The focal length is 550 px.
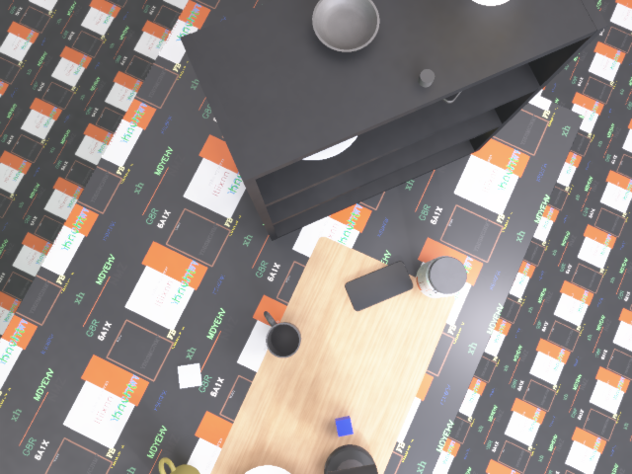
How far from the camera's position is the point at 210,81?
72.0 cm

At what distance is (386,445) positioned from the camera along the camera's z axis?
47.26 inches

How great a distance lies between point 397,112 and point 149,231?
0.74m

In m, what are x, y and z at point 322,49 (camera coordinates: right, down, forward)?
(0.008, -0.247, 0.728)

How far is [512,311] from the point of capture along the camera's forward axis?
2031 millimetres

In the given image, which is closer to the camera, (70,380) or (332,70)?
(332,70)

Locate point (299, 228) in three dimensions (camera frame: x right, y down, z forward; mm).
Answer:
(-37, -19, 1263)

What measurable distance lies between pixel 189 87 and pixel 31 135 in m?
1.11

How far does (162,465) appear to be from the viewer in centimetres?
110.8

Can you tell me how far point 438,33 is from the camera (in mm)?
734

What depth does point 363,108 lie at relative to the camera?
718 millimetres

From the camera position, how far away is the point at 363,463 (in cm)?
116.1

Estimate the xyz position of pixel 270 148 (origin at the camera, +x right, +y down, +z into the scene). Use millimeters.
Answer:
(-59, -113, 708)

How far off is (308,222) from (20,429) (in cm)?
76.9

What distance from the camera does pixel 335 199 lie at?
1.26m

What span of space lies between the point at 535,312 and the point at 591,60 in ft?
3.34

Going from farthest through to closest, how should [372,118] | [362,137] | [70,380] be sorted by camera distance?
1. [70,380]
2. [362,137]
3. [372,118]

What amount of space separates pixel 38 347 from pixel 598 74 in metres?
2.15

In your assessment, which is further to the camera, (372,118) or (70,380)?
(70,380)

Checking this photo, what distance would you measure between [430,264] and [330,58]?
555mm

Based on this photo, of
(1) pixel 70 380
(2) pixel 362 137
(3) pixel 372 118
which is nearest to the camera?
(3) pixel 372 118

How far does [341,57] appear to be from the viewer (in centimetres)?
72.7

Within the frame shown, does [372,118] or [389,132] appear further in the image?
[389,132]
